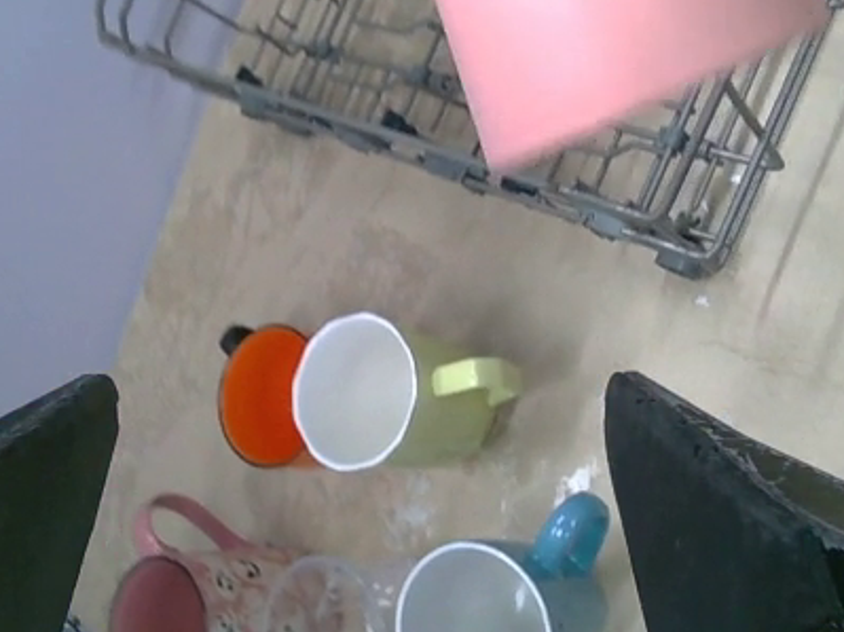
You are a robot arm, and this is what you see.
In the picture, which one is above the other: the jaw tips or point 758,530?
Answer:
The jaw tips.
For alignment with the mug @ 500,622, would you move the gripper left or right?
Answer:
Right.
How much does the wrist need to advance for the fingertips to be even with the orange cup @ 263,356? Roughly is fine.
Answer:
Approx. 23cm.
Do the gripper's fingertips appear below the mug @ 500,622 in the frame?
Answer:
No.
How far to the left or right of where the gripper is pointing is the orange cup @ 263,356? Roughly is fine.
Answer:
8cm left.
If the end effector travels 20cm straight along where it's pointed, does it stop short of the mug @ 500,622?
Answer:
No.
